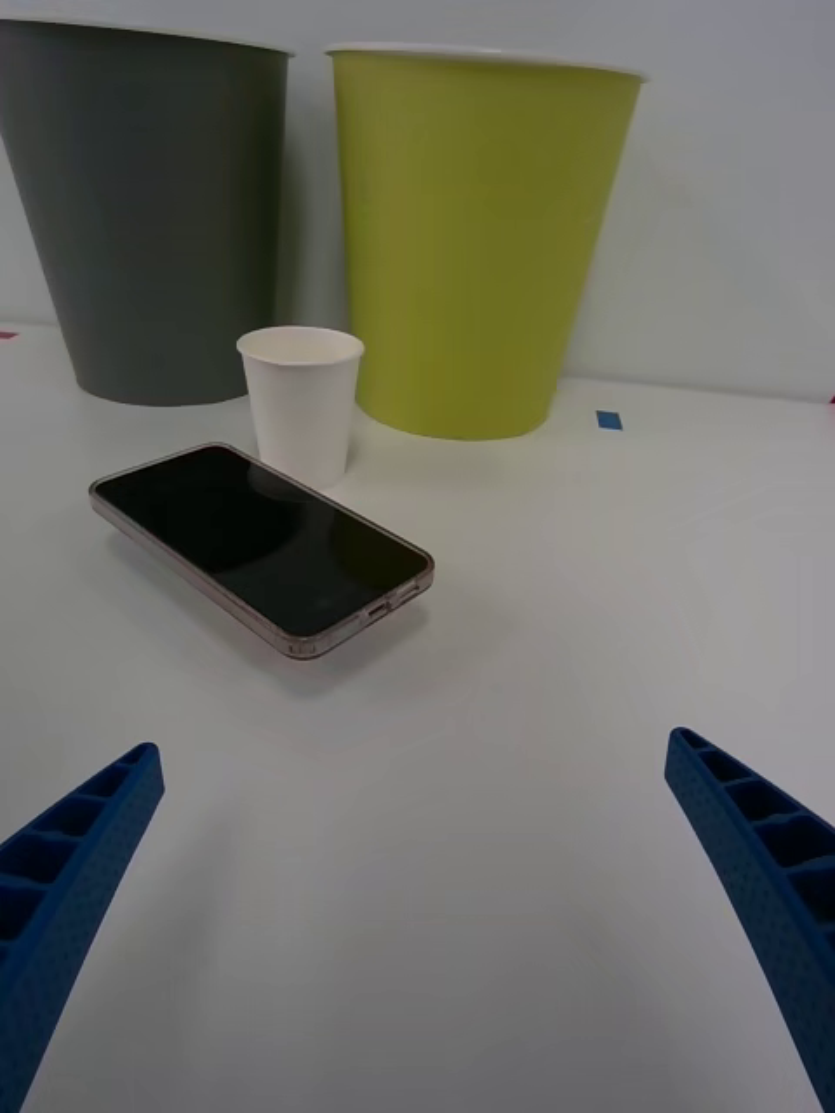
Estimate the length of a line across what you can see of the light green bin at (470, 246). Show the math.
True span ≈ 22.7 cm
Edges: (449, 439), (487, 56)
Span in the image = √((487 - 449)² + (439 - 56)²) = 385 px
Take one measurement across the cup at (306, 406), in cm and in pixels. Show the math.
True span ≈ 6.1 cm
Edges: (249, 399), (354, 413)
Span in the image = √((354 - 249)² + (413 - 399)²) = 106 px
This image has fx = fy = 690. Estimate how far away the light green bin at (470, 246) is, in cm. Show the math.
Distance = focal length · true span / span in the image = 690 · 22.7 / 385 = 40.7 cm
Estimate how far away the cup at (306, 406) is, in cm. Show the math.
Distance = focal length · true span / span in the image = 690 · 6.1 / 106 = 39.7 cm
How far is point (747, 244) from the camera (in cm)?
56.4
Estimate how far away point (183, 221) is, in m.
0.443
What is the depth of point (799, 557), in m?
0.393
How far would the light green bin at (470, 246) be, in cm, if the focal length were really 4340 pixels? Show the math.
Distance = focal length · true span / span in the image = 4340 · 22.7 / 385 = 255.9 cm
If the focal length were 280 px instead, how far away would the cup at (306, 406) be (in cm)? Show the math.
Distance = focal length · true span / span in the image = 280 · 6.1 / 106 = 16.1 cm
